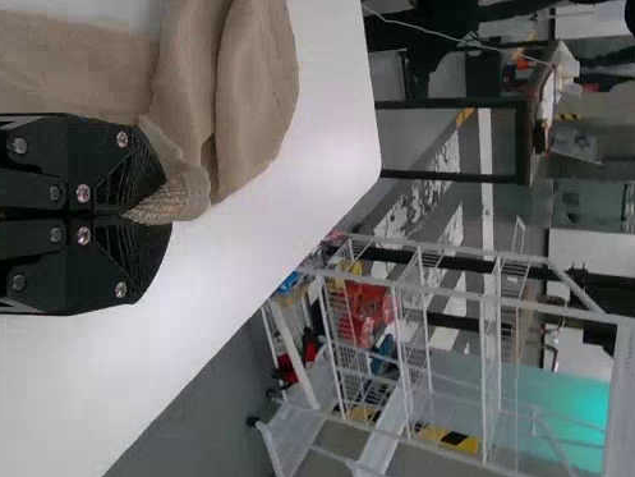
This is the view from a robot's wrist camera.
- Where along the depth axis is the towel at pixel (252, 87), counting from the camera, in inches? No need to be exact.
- Around 22in.
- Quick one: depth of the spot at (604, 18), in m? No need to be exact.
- Around 6.51m.
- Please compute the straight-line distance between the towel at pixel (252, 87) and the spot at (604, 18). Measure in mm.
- Around 7704mm.
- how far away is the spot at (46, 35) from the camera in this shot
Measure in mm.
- Around 390mm.
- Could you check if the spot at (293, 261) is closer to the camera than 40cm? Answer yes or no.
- No.
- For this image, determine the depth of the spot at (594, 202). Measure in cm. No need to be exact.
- Around 944cm.
